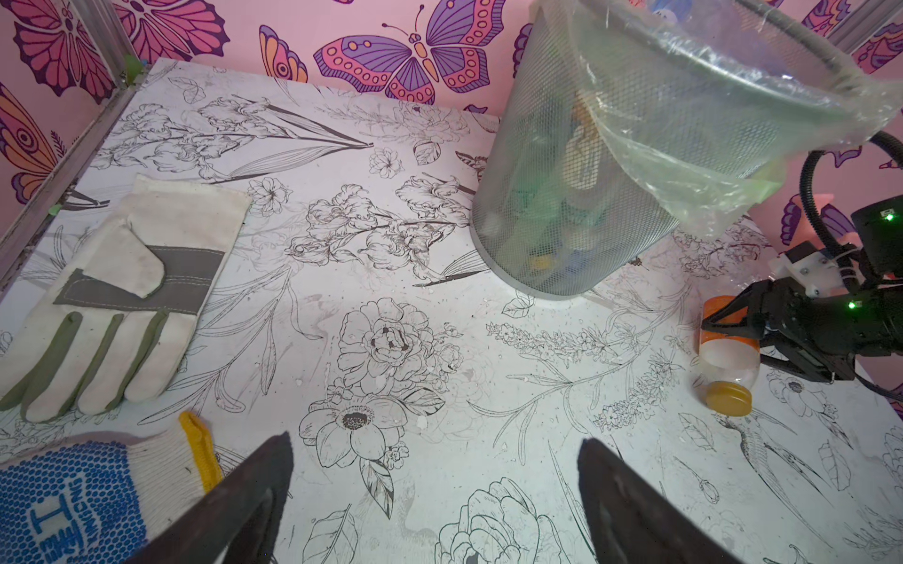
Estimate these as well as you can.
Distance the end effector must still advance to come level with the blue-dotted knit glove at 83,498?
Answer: 7.5cm
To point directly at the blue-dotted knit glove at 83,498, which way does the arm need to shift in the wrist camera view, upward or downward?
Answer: down
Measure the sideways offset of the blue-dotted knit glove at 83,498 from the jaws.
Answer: left by 25.8cm
